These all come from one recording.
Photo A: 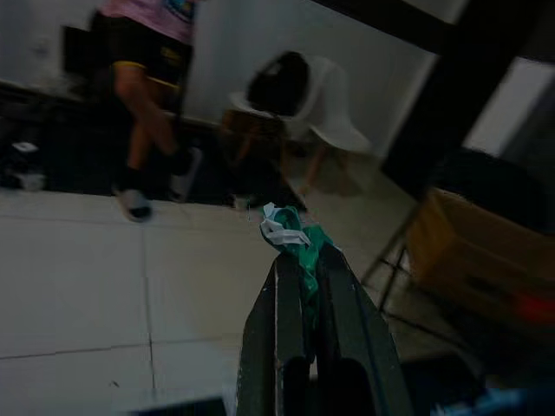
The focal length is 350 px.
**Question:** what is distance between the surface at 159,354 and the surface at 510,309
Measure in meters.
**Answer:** About 0.900 m, straight-line.

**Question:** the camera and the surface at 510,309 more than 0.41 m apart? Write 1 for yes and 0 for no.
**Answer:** 1

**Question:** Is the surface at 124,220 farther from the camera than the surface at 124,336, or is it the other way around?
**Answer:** It's the surface at 124,220.

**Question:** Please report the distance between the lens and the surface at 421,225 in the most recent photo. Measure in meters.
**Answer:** Estimated at 1.050 m.

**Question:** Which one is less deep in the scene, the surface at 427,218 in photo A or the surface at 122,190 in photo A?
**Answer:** The surface at 427,218 in photo A is nearer the lens.

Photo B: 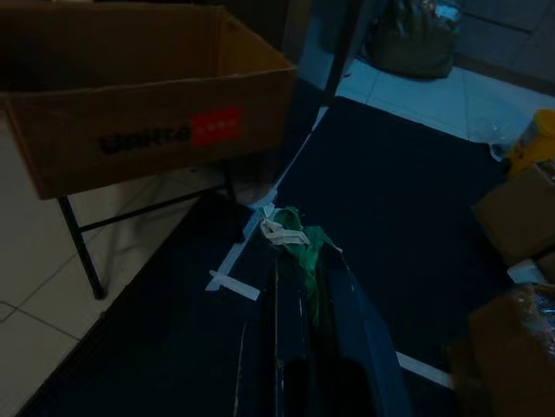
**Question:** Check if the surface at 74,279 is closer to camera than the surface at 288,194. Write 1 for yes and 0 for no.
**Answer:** 1

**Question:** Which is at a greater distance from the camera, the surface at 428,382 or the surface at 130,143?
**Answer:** The surface at 428,382 is further.

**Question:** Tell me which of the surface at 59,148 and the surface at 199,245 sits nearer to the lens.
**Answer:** It's the surface at 59,148.

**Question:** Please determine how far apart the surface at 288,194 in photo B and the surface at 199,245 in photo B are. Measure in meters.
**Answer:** They're about 0.363 m apart.

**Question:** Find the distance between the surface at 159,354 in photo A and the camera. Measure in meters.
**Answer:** I'd estimate 0.930 m.

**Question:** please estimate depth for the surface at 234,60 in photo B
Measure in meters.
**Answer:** It's 0.804 m away.

